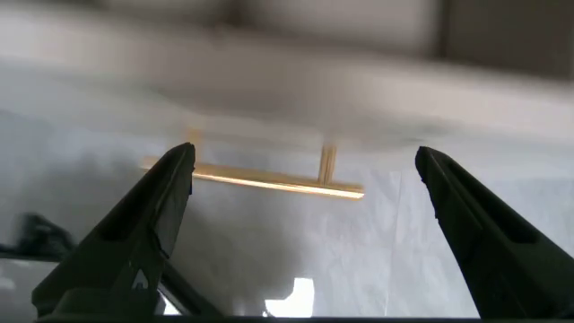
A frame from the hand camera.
- Need depth of the surface at (210, 228) from the camera. Give it in inches. Leave out the unit.
= 24.7
- Looking at this photo, what's the depth of the surface at (36, 226)? Give it in inches. Leave out the unit.
= 24.0
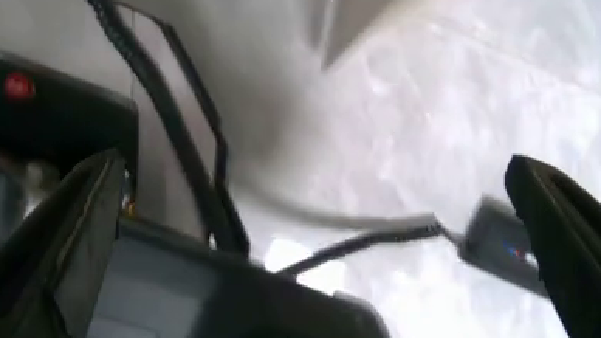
- Need depth of the surface at (352, 284) from the camera. Give it in inches. Leave out the unit.
= 32.9
- Looking at this photo, what's the depth of the surface at (487, 160)? Give it in inches. Leave out the unit.
= 32.4
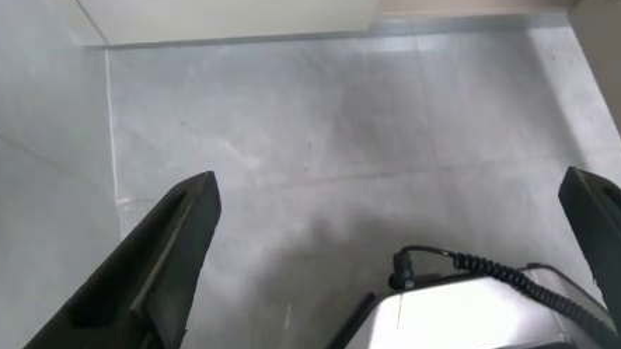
- Need depth of the surface at (227, 35) from the camera. Give it in inches. Leave out the unit.
= 27.1
- Looking at this photo, what's the depth of the surface at (111, 220)? Give it in inches. Leave out the unit.
= 29.1
